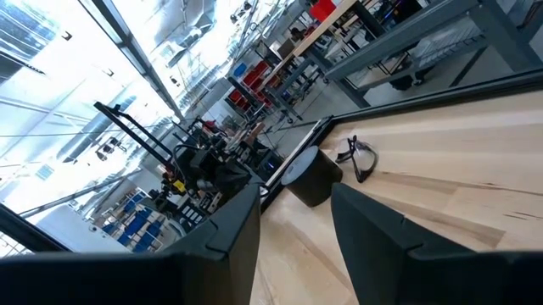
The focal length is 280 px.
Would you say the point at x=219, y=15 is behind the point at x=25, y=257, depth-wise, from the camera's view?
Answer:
yep
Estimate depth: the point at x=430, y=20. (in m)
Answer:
The z-distance from the camera to the point at x=430, y=20 is 1.21 metres.
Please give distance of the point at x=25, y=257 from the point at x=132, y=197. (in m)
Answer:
Measured point to point, the point at x=25, y=257 and the point at x=132, y=197 are 5.31 metres apart.
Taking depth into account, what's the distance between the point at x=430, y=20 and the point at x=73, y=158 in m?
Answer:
Going straight from the point at x=430, y=20 to the point at x=73, y=158 covers 5.04 metres.
